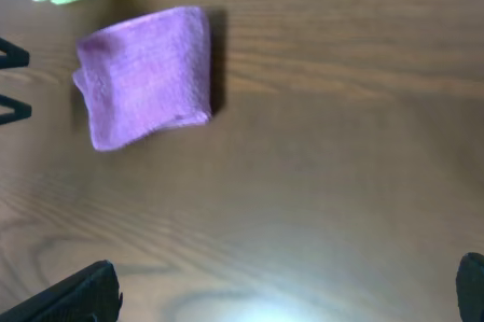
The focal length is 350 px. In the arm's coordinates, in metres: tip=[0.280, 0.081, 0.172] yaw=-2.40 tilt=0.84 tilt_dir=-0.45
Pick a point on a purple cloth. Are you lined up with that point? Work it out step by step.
Purple cloth: pixel (142, 78)
Spot straight below the gripper: (375, 281)
Error right in the picture ≈ -0.209 m
Error up in the picture ≈ 0.193 m
Picture right, in the arm's axes = (cos(yaw), sin(yaw)) = (cos(-2.40), sin(-2.40)) = (-0.737, -0.675)
Picture up, in the arm's axes = (-sin(yaw), cos(yaw)) = (0.675, -0.737)
Move = error right × picture right + error up × picture up = -0.209 × (-0.737, -0.675) + 0.193 × (0.675, -0.737) = (0.284, -0.001) m
New position = tip + move = (0.280, 0.081) + (0.284, -0.001) = (0.564, 0.080) m
Length of the move = √(0.284² + (-0.001)²) = 0.284 m
Lined up (within 0.02 m)? 0.284 ≥ 0.02, so no
